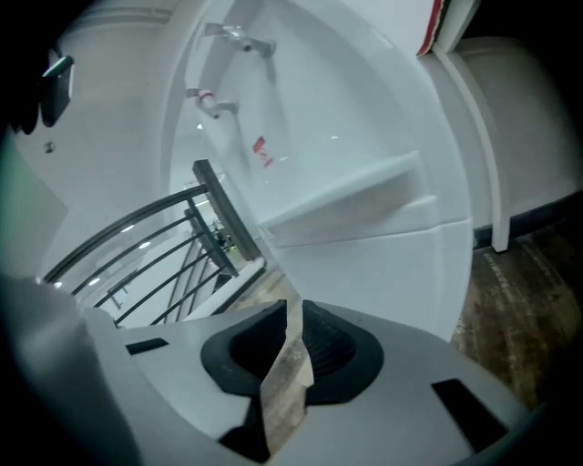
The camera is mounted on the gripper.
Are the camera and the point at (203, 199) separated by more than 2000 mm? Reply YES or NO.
YES
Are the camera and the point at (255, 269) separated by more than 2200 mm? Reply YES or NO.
NO
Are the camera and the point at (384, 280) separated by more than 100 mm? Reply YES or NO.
YES
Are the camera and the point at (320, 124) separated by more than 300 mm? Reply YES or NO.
NO
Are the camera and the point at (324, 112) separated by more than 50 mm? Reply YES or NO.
YES
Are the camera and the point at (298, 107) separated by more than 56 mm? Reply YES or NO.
YES
